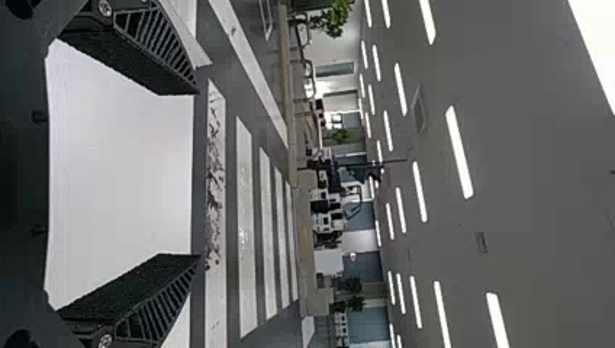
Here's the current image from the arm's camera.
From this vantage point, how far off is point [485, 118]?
135.3 in
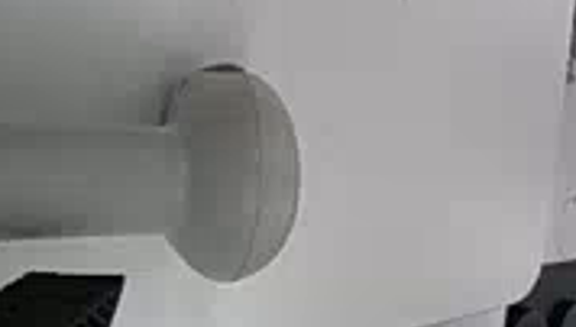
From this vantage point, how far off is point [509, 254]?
19.2 in
